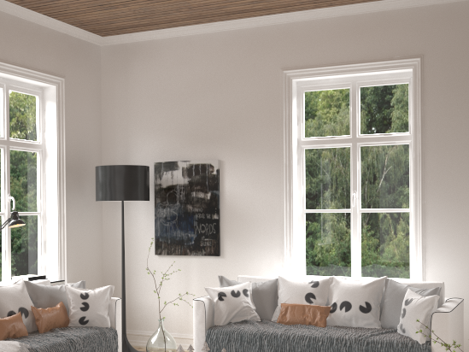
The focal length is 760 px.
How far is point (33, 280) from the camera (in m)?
6.705
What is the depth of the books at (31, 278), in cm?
670.7
